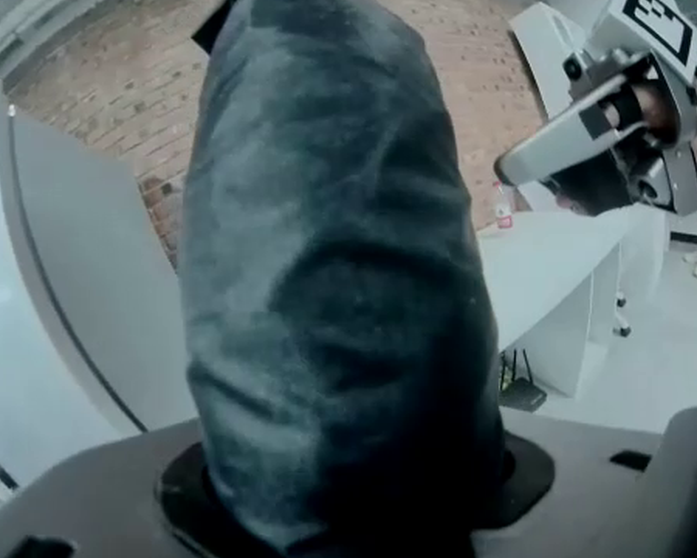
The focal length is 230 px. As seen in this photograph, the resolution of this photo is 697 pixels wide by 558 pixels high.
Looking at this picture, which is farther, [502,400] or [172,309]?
[502,400]

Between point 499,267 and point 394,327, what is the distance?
2.415ft

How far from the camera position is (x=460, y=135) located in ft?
3.113

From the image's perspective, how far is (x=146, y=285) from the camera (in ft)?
1.570

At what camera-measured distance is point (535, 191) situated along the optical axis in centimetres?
99.8

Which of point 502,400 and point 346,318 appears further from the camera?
point 502,400

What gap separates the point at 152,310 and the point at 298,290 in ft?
1.988

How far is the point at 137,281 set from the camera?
1.469 feet

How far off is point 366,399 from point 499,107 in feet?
5.174

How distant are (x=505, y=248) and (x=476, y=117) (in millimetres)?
739

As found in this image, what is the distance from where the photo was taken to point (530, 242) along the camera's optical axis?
71.7 centimetres

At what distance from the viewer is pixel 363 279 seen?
80mm

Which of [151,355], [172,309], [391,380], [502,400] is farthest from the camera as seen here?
[502,400]

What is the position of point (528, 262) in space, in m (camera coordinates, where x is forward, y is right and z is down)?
(0.605, 0.546, -0.053)

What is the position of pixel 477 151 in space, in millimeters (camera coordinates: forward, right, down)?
(992, 635, -637)

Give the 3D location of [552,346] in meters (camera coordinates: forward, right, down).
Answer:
(0.789, 0.872, 0.283)

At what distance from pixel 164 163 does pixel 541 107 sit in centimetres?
207.9

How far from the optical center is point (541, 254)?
2.008 feet

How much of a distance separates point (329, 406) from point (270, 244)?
6.0 centimetres

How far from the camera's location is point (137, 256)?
18.87 inches

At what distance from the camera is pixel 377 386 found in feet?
0.245

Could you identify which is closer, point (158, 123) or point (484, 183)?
point (158, 123)

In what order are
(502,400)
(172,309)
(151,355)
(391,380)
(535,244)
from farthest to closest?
(502,400), (535,244), (172,309), (151,355), (391,380)
